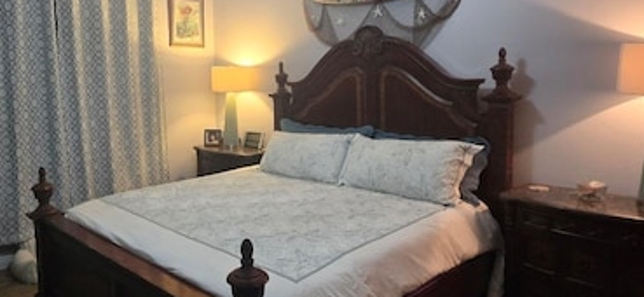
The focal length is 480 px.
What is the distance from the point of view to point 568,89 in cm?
280

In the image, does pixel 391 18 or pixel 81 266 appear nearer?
pixel 81 266

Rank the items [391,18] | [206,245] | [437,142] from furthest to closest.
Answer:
[391,18] → [437,142] → [206,245]

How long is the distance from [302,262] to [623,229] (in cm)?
146

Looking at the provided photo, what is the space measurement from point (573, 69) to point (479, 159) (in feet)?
2.19

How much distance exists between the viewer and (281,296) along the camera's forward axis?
1599 millimetres

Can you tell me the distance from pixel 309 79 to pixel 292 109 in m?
0.29

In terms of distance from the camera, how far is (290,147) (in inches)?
128

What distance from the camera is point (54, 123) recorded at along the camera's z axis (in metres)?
3.29

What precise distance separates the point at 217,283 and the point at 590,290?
68.3 inches

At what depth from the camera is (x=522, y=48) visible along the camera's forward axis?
2916 millimetres

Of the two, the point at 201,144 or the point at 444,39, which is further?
the point at 201,144

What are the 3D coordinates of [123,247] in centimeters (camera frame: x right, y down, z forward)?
(-90, 45, 206)

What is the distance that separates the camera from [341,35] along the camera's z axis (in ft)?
11.9

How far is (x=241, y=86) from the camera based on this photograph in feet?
13.1

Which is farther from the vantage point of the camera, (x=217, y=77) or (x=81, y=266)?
(x=217, y=77)

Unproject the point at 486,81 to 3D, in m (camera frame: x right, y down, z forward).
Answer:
(0.95, -0.41, 3.06)

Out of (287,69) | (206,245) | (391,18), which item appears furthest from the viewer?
(287,69)

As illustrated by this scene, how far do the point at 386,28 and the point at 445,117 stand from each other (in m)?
0.77

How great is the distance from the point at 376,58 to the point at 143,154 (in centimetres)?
209

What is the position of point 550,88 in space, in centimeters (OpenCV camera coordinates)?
(122, -34, 285)

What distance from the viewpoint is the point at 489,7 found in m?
2.99

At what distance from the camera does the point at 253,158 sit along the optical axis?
3.80 metres
